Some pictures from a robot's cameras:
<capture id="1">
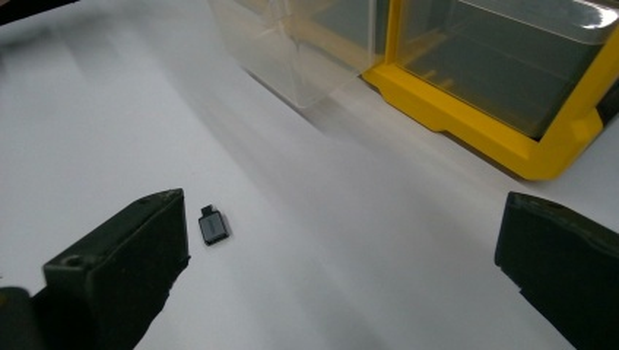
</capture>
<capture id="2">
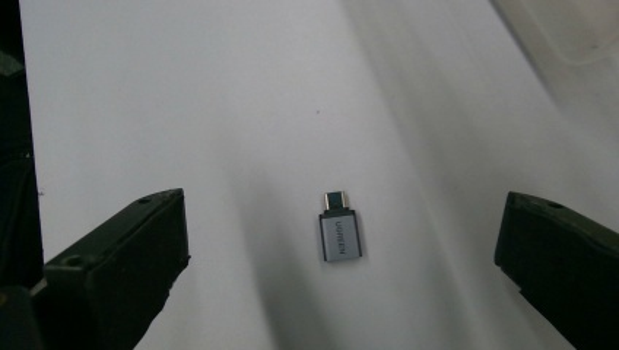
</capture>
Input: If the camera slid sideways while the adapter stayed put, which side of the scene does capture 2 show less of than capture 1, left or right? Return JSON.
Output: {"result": "right"}
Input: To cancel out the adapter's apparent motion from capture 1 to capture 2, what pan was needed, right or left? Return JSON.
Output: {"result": "right"}
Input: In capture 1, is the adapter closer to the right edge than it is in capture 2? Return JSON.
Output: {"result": "no"}
